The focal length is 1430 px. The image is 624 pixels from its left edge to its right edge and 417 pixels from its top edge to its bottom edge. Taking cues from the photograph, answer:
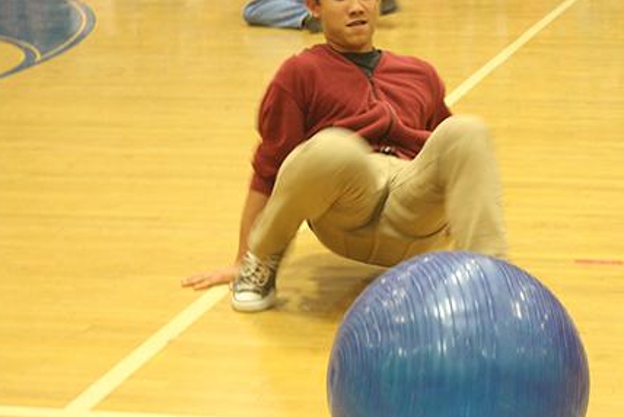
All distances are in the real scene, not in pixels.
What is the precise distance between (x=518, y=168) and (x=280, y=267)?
1.46m

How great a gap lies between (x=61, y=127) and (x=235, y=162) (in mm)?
1121

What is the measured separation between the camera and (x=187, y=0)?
1064 centimetres

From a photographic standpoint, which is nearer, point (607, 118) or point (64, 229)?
point (64, 229)

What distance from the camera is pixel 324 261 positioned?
15.2 feet

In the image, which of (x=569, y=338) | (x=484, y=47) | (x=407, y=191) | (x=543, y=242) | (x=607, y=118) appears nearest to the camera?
(x=569, y=338)

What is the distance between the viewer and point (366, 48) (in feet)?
13.9

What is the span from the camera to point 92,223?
510cm

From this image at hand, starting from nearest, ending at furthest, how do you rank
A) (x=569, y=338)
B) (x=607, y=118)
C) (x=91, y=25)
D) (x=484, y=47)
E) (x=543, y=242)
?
(x=569, y=338) → (x=543, y=242) → (x=607, y=118) → (x=484, y=47) → (x=91, y=25)

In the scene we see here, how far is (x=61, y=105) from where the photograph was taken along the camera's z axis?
710 cm

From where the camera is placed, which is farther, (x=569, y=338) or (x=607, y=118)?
(x=607, y=118)

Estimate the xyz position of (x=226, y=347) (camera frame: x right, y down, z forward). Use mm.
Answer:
(-232, 379, 3896)

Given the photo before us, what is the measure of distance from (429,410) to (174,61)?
5.63 metres

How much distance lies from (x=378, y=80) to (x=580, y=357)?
1.52 m

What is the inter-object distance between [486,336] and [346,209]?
51.1 inches

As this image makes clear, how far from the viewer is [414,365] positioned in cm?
278

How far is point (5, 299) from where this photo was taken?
437 cm

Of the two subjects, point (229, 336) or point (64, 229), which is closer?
point (229, 336)

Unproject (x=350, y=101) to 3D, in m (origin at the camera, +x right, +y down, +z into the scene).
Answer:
(0.11, -0.31, 4.13)

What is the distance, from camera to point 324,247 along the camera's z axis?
4.79 meters

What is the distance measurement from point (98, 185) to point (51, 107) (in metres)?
1.60

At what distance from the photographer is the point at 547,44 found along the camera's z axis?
8169 millimetres

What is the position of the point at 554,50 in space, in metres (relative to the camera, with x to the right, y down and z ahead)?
(1.36, -0.89, 7.97)
